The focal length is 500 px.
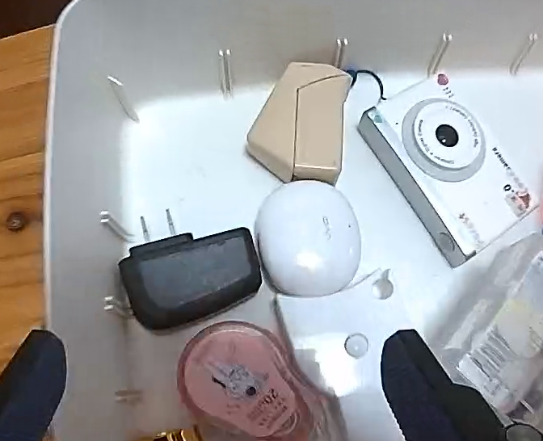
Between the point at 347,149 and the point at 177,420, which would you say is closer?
the point at 177,420

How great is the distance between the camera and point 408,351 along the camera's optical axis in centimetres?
10.6

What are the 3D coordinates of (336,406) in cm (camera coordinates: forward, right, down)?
(19.5, 2.8, 7.7)

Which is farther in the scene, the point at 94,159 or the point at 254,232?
the point at 254,232

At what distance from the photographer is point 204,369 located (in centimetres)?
19.9

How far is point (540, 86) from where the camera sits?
0.877 ft

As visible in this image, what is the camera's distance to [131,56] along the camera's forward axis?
21.3cm

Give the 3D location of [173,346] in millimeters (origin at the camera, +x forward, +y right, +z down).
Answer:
(214, -43, 57)

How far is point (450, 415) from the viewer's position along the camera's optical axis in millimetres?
86

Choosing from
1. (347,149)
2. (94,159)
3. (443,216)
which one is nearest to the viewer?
(94,159)

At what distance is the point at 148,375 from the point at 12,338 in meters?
0.07

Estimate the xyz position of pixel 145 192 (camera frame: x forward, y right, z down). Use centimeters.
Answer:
(23.8, -6.2, -1.4)

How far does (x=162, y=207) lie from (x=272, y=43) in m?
0.10

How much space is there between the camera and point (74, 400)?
0.14 meters

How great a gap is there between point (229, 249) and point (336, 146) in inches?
2.67

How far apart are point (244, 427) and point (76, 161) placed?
12.5cm

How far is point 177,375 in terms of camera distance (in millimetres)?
211

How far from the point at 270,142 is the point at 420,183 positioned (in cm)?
7.3

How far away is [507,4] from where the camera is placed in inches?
8.44

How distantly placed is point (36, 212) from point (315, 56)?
0.535 ft

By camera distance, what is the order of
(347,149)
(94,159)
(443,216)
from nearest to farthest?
(94,159) → (443,216) → (347,149)

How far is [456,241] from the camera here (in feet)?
0.72
